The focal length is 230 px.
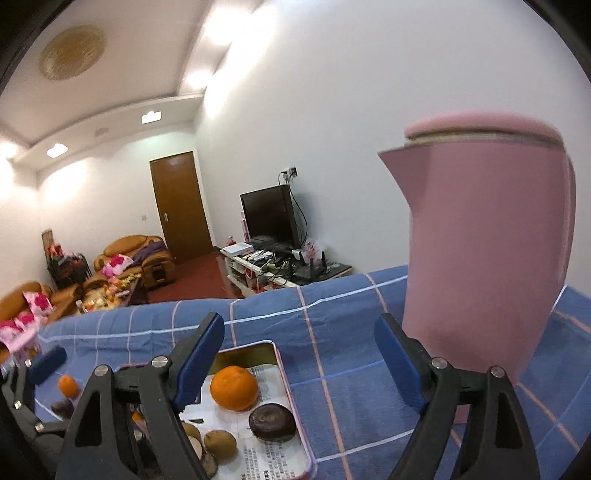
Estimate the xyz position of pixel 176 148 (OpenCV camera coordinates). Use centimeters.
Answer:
(-237.1, -206.5, 360.9)

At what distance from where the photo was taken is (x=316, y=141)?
1293 millimetres

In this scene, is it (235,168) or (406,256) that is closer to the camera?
(406,256)

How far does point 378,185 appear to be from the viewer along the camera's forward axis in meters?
1.04

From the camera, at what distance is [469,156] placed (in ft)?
0.24

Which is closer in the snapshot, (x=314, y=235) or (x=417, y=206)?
(x=417, y=206)

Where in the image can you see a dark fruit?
[61, 406]

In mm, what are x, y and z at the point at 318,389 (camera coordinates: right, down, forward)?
(21, 134, 196)

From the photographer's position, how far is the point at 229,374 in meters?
0.18

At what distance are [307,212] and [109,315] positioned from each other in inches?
55.89

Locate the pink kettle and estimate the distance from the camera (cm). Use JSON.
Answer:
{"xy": [488, 240], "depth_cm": 8.1}

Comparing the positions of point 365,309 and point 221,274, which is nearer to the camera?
point 365,309

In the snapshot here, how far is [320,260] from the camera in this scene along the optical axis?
4.325 ft

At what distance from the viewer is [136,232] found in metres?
3.38

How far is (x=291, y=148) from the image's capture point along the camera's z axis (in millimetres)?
1503

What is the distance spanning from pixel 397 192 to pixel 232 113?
2135 mm

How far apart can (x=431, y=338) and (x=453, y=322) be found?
0.03 meters

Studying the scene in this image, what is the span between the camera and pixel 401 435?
0.403 feet

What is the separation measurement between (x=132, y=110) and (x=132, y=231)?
215.7 cm
